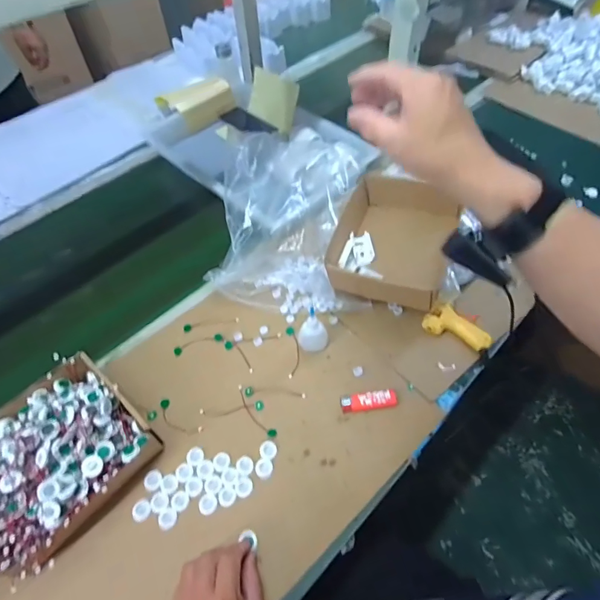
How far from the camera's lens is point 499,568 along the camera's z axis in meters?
1.081

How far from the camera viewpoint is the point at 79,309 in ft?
2.450

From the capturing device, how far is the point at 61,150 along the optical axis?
1020 mm

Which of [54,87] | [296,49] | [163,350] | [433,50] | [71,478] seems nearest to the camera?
[71,478]

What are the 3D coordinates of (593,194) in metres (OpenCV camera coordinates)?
(0.600, -0.215, 0.824)

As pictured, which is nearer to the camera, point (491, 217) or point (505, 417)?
point (491, 217)

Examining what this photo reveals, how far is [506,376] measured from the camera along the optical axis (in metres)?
1.352

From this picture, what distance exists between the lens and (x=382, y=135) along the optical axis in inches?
14.71

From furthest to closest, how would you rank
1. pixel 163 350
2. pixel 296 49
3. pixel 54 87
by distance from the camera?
1. pixel 54 87
2. pixel 296 49
3. pixel 163 350

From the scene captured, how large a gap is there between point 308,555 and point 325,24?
5.137ft

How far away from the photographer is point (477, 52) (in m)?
1.164

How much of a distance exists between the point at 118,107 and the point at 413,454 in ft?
3.711

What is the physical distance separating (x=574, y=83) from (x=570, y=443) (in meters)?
1.020

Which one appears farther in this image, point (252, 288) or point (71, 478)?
point (252, 288)

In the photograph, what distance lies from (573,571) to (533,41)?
143.2 cm

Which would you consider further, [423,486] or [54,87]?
[54,87]

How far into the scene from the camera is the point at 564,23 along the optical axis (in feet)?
3.610

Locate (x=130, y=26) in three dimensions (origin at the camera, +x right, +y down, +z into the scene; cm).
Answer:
(-91.5, -147.6, 217.9)

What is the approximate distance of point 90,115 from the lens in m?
1.090

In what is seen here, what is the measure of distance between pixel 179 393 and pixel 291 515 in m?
0.239

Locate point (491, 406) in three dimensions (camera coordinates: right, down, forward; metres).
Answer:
(0.621, 0.346, 1.310)

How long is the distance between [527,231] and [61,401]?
579 millimetres

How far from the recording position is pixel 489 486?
1184mm
